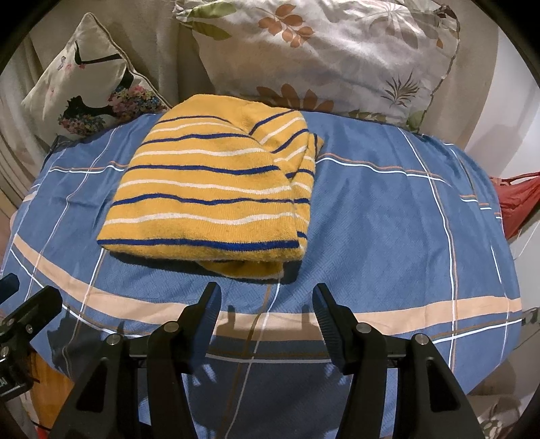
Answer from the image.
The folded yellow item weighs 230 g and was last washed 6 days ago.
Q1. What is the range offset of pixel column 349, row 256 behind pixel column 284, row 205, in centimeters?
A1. 3.3

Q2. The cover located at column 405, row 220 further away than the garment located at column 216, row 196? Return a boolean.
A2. True

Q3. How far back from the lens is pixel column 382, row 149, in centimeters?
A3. 28.8

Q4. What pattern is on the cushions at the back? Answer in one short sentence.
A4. The cushions have a pattern of flowers and leaves.

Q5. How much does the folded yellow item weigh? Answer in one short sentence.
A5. The folded yellow item weighs 230 g.

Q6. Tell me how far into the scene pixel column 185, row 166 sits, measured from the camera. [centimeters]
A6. 19.8

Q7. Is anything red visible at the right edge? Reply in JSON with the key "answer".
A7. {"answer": "yes"}

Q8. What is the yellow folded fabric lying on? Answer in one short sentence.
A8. The yellow folded fabric is lying on a blue cover.

